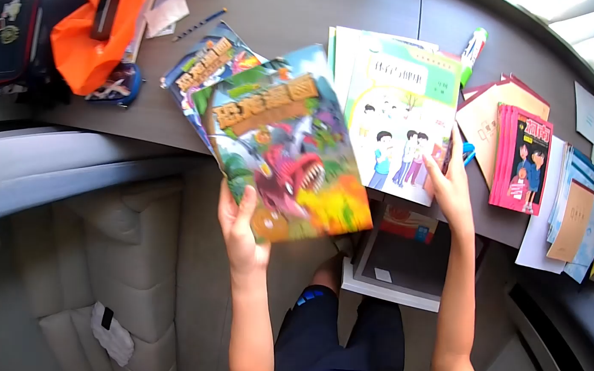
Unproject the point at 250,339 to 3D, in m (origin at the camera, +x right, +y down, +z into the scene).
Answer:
(-0.070, 0.244, 0.359)

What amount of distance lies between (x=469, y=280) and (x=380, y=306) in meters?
0.396

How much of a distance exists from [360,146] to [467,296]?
29.8cm

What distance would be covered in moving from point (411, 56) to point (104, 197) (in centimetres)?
116.7

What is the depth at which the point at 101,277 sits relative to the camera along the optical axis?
124.8cm

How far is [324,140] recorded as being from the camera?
0.994 feet

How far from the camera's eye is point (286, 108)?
300mm

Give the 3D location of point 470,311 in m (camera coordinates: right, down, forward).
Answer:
(0.285, 0.190, 0.316)

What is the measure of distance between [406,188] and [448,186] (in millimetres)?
83

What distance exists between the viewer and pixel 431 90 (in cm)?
38.1

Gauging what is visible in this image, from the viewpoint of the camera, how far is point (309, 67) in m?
0.280

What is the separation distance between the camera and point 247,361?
1.164 feet

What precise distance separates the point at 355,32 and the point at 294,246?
974 millimetres

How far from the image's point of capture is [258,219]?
0.358 meters

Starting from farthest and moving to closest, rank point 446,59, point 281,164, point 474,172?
point 474,172, point 446,59, point 281,164

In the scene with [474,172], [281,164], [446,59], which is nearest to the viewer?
[281,164]

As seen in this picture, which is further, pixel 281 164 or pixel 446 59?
pixel 446 59

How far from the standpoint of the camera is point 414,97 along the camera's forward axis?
1.276 feet

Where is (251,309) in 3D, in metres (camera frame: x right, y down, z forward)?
(-0.066, 0.186, 0.360)

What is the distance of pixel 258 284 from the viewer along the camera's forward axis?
0.371 m

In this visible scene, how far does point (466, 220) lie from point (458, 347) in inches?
7.99
